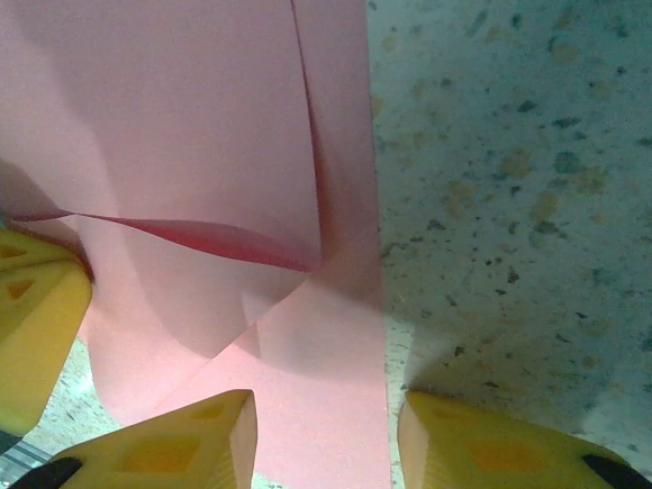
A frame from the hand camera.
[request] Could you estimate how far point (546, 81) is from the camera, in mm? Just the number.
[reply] 50
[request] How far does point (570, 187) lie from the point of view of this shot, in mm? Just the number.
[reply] 55
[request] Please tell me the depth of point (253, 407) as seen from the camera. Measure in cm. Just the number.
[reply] 9.1
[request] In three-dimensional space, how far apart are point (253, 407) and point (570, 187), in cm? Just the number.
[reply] 7.1
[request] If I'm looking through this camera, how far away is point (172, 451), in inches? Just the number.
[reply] 2.8
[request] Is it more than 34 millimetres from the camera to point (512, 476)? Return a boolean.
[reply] true
